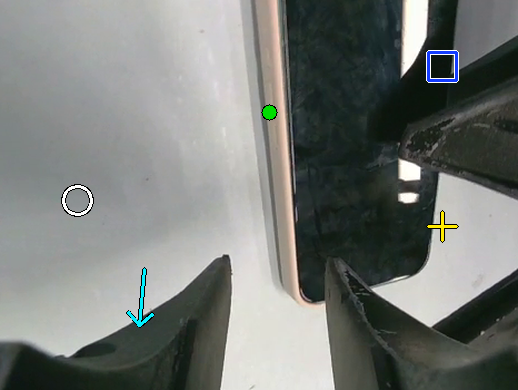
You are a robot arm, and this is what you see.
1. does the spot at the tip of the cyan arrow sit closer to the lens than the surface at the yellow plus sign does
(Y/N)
Y
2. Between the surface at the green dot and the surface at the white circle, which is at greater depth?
The surface at the green dot
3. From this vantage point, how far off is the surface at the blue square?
17.8 centimeters
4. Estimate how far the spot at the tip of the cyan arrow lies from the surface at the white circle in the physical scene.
7.0 centimeters
